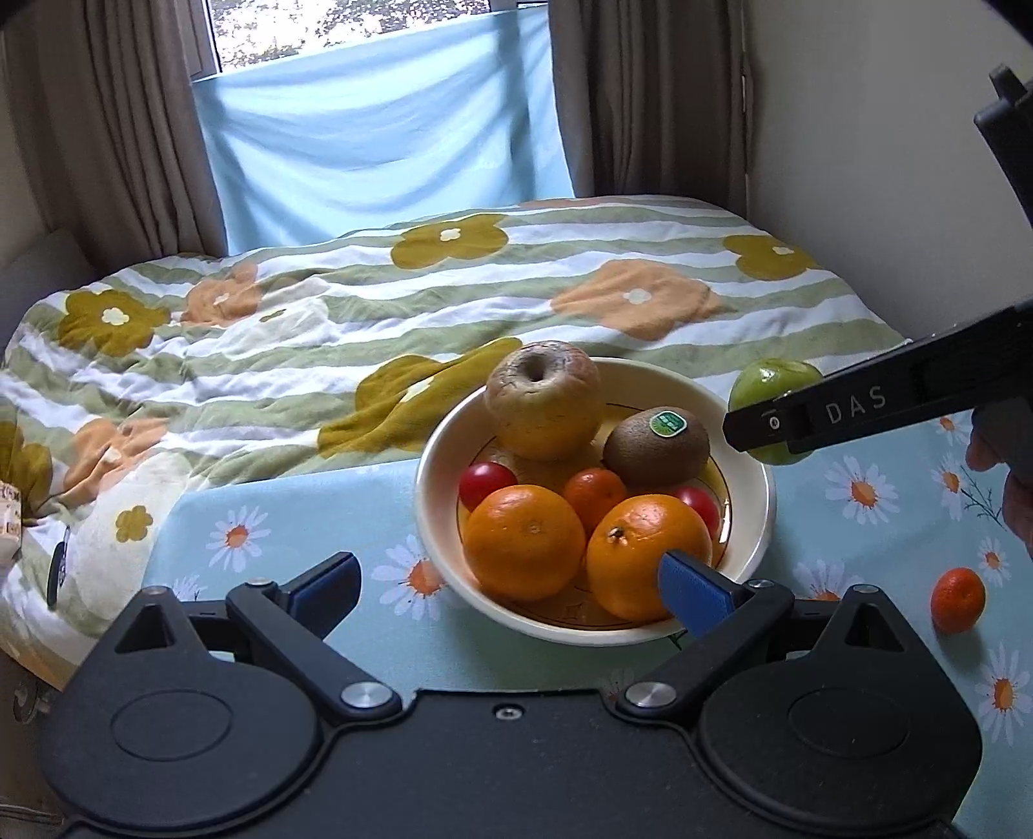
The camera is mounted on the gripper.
From the gripper camera's point of view, where exactly is the kiwi? Please answer with x, y, z in mm using the axes x right, y down, z forward.
Answer:
(81, -1, 257)
Identify the yellow-brown apple and give its position relative to the camera as x, y, z in mm, using the axes x right, y down, z forward.
Answer:
(19, -26, 257)
